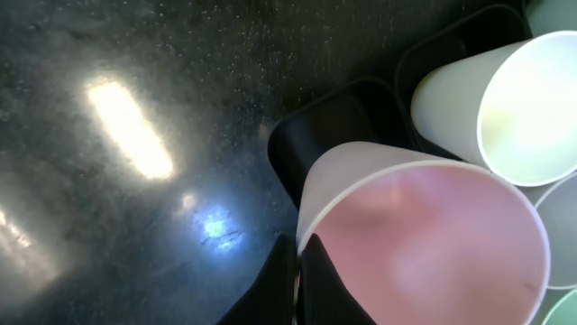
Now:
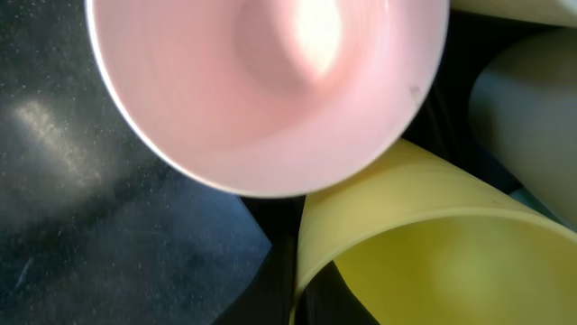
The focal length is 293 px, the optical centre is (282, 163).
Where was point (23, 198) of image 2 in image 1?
[127, 280]
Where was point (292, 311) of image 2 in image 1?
on the gripper
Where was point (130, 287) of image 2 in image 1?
out of view
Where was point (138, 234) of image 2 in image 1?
[216, 302]
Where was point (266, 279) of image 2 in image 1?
on the gripper
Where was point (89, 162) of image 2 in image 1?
[188, 247]
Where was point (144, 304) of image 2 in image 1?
out of view
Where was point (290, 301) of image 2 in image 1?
on the gripper
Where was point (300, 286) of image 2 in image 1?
on the gripper
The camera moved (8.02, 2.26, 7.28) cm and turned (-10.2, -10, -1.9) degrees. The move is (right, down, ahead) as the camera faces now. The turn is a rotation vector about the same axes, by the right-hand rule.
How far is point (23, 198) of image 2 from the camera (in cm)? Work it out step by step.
Same point in image 1: (127, 280)
Lens distortion: small
With the camera's turn undone = (127, 280) rotated by (10.2, 10, 1.9) degrees = (191, 213)
Shift in x = 191 - 23 = 168 px
Pixels from centre = 191 - 282 = -91 px
Depth = (focal length · move right - pixels from centre · move ahead) / shift = (293 · 8.02 - (-91) · 7.28) / 168 = (2349.86 - (-662.48)) / 168 = 3012.34 / 168 = 17.9 cm
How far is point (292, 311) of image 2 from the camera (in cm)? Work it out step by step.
Same point in image 1: it moves with the camera, so can't triangulate
Estimated depth ≈ 6.9 cm
